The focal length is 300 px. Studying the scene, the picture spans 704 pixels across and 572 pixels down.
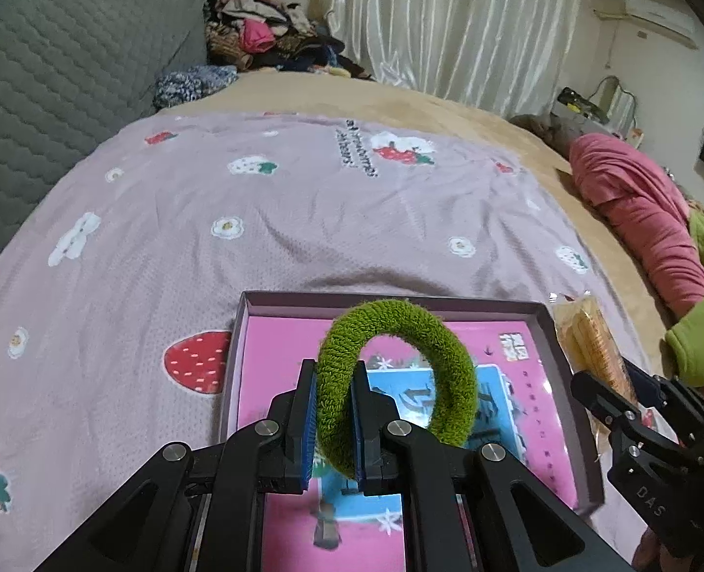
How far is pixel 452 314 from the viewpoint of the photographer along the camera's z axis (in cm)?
27.8

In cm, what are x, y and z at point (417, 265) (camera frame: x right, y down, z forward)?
(6.9, -2.2, 31.5)

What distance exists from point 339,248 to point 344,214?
0.203 ft

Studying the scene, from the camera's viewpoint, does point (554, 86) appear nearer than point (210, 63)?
No

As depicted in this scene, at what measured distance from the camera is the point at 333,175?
1.364 ft

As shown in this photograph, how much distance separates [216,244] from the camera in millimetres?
289

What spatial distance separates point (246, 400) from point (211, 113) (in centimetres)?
65.6

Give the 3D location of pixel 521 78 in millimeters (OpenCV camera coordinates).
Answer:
(1552, -1859, 1915)

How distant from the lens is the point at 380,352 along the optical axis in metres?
0.248

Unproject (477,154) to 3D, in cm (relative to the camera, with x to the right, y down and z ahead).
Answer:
(29.8, -30.9, 62.3)

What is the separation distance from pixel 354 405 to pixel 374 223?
285mm

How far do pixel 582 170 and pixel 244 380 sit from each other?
0.938 m

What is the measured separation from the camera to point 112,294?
22.6cm

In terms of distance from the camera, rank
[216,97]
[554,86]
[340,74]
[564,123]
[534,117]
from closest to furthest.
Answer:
1. [216,97]
2. [564,123]
3. [534,117]
4. [340,74]
5. [554,86]

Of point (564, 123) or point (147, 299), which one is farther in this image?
point (564, 123)

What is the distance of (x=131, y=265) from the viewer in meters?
0.252

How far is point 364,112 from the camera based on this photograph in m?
0.731

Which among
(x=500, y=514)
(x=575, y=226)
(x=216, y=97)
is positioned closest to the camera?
(x=500, y=514)

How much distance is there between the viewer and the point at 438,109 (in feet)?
3.122

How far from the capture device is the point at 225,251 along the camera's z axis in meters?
0.284

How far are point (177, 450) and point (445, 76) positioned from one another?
8.645 ft

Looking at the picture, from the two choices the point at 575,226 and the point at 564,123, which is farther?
the point at 564,123

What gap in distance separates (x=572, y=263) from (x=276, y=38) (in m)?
1.584
